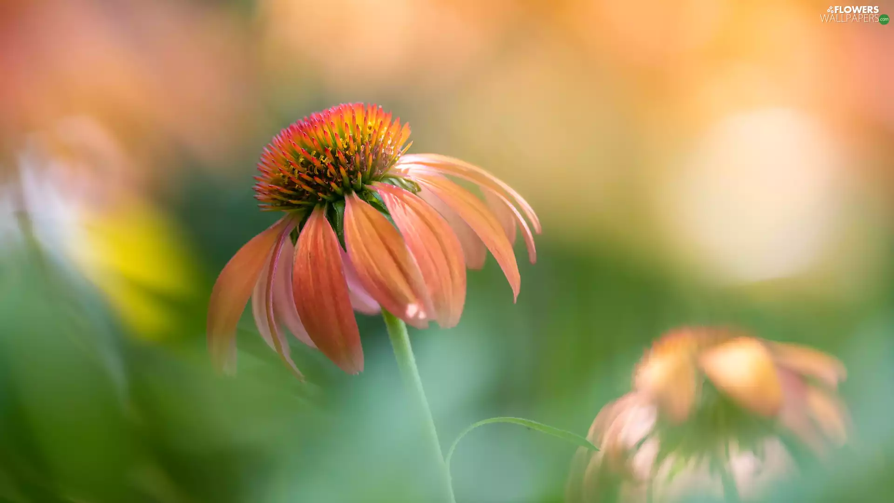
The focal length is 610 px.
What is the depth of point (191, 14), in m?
0.173
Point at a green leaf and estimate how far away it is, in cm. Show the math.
Position in the image: (528, 425)
Edge pixels: (453, 441), (598, 448)
Apparent span = √((598 − 453)² + (448 − 441)²) = 145 px
True span ≈ 3.2 cm
Distance from the camera = focal length × true span / apparent span = 610 × 3.2 / 145 = 13.5 cm
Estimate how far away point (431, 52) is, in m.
0.178
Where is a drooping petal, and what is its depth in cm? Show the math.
Position in the image: (326, 295)
Edge pixels: (310, 216), (346, 371)
Apparent span = √((346 − 310)² + (371 − 216)²) = 159 px
True span ≈ 3.3 cm
Distance from the camera = focal length × true span / apparent span = 610 × 3.3 / 159 = 12.7 cm
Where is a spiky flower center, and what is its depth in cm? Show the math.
Position in the image: (328, 157)
Edge pixels: (255, 189), (409, 125)
Apparent span = √((409 − 255)² + (189 − 125)²) = 167 px
True span ≈ 4.0 cm
Distance from the camera = focal length × true span / apparent span = 610 × 4.0 / 167 = 14.6 cm
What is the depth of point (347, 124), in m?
0.153
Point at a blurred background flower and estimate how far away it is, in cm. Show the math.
Position in the image: (712, 419)
Edge pixels: (572, 465), (843, 376)
Apparent span = √((843 − 572)² + (465 − 376)²) = 285 px
True span ≈ 7.2 cm
Distance from the camera = focal length × true span / apparent span = 610 × 7.2 / 285 = 15.4 cm
